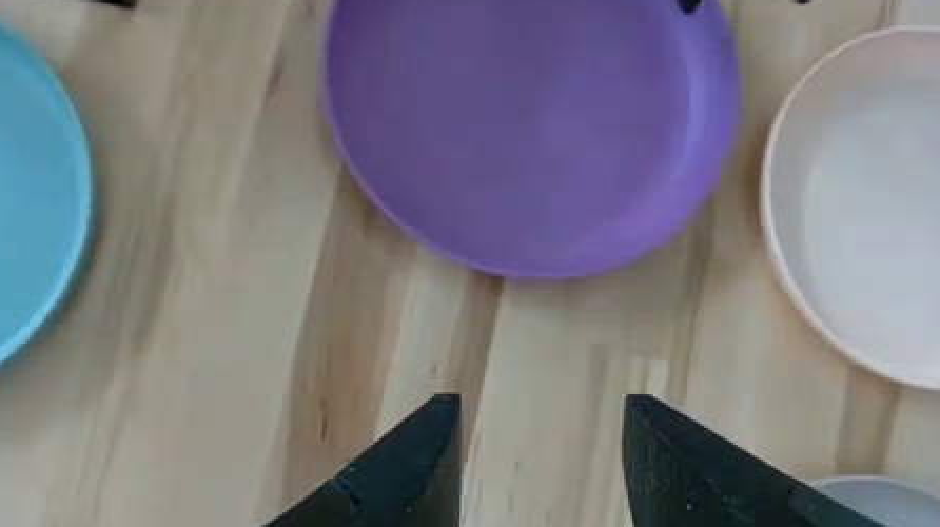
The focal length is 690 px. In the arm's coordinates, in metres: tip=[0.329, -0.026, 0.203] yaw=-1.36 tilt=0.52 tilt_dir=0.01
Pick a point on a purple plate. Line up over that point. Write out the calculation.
Purple plate: pixel (527, 91)
Going straight down, the gripper lands at: (463, 420)
Offset right in the picture ≈ 0.032 m
Offset up in the picture ≈ 0.161 m
Picture right, in the arm's axes = (cos(yaw), sin(yaw)) = (cos(-1.36), sin(-1.36)) = (0.209, -0.978)
Picture up, in the arm's axes = (-sin(yaw), cos(yaw)) = (0.978, 0.209)
Move = offset right * picture right + offset up * picture up = 0.032 * (0.209, -0.978) + 0.161 * (0.978, 0.209) = (0.164, 0.002) m
Goal = tip + move = (0.329, -0.026) + (0.164, 0.002) = (0.493, -0.024) m
Distance to move = sqrt(0.164^2 + 0.002^2) = 0.164 m
Already lined up (within 0.02 m)? 0.164 >= 0.02, so no
